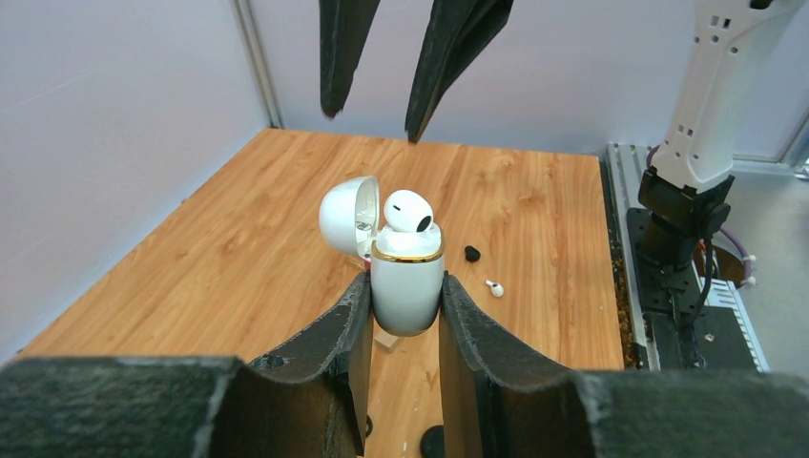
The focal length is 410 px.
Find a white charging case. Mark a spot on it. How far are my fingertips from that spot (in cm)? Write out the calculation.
Where the fingertips would meet: pixel (408, 281), depth ≈ 14.9 cm
White charging case: pixel (405, 253), depth ≈ 11.8 cm
Forward = object depth - fingertip depth = 11.8 - 14.9 = -3.1 cm
Right of the fingertips ≈ 0.0 cm
Down from the fingertips ≈ -1.2 cm
Distance = √(forward² + right² + down²) = √((-3.1)² + 0.0² + (-1.2)²) = 3.3 cm
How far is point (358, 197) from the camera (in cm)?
12.2
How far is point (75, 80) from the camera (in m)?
0.545
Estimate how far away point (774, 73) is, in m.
0.646
